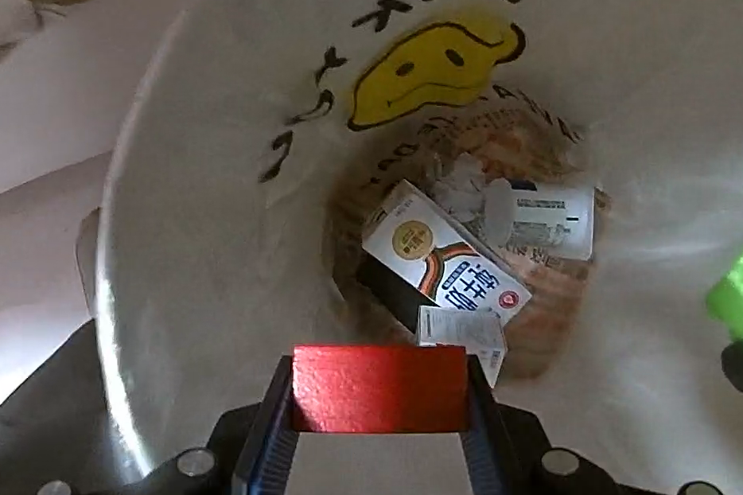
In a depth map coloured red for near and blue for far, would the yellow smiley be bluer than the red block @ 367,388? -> Yes
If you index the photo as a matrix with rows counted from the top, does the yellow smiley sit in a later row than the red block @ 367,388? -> No
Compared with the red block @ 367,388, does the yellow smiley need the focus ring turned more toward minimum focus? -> No
